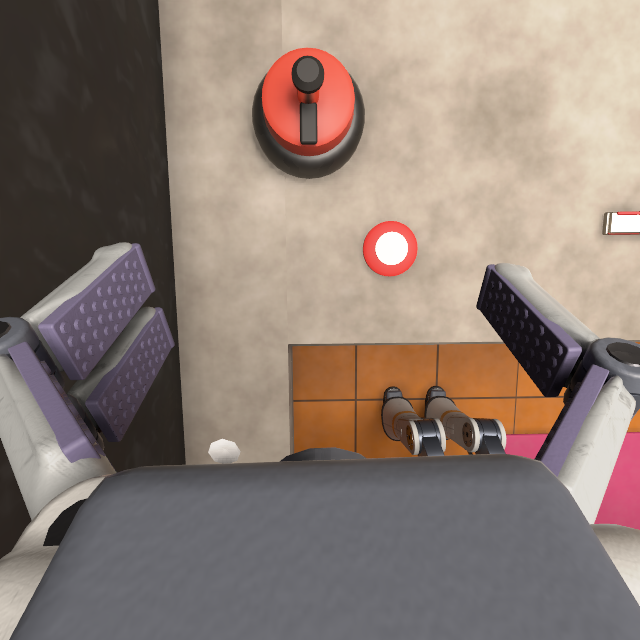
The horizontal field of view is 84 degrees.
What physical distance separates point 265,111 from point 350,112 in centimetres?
8.8

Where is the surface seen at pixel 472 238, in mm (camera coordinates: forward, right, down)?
(443, 192, -103)

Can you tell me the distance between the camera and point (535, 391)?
4.582ft

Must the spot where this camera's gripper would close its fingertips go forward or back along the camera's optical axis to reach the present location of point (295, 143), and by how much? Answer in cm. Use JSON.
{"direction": "forward", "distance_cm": 23.6}

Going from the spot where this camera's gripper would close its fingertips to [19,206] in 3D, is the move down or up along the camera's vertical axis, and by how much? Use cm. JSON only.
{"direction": "up", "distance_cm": 5.6}

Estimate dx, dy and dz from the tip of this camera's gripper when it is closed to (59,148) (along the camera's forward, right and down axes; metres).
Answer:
(0.108, -0.178, -0.107)

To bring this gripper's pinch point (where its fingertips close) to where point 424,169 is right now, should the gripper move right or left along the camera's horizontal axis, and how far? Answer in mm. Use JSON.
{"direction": "right", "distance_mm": 128}

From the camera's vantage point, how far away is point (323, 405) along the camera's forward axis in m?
1.38

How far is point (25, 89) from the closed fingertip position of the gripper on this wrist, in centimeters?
23.3

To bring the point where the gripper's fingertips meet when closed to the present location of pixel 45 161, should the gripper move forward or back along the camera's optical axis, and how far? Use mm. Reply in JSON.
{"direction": "forward", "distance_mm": 95}

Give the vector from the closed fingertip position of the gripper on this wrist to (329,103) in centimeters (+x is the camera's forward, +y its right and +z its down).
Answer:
(22.9, 1.0, -21.2)

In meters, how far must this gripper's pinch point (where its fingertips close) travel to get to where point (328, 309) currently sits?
0.32

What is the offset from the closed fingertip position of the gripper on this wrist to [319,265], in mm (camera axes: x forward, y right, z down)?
(311, -1, -58)

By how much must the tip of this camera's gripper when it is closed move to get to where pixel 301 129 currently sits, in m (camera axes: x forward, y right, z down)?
(0.224, -0.019, -0.182)

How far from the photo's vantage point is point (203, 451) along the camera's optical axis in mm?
471

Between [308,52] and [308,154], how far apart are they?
0.09 m

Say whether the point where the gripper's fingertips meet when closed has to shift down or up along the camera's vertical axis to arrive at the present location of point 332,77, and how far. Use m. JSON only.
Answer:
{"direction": "up", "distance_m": 0.236}

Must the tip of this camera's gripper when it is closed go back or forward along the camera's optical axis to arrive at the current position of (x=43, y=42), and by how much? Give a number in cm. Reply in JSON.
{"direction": "forward", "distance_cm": 9.4}

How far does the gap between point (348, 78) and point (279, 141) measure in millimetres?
93

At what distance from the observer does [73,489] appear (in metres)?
0.05
